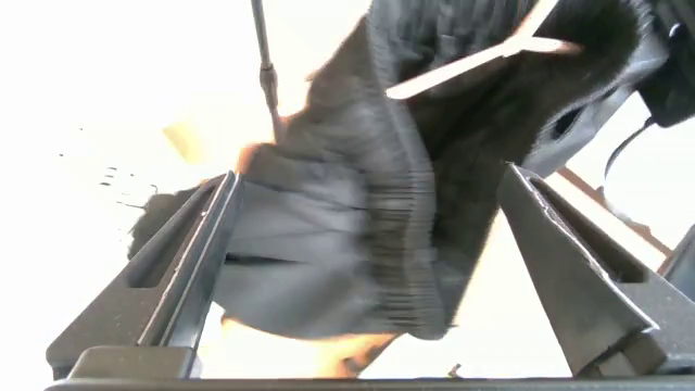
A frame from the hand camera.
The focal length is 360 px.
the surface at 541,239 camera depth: 4.4 inches
